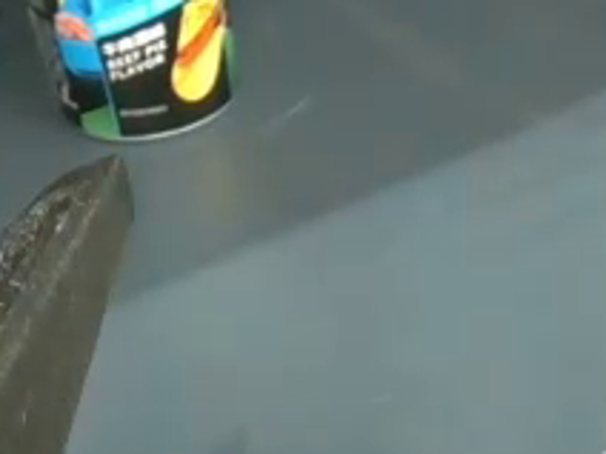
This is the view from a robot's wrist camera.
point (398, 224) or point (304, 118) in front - Point (398, 224)
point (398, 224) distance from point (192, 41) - 10 cm
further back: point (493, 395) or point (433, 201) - Point (433, 201)
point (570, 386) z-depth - 26 cm
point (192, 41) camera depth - 35 cm
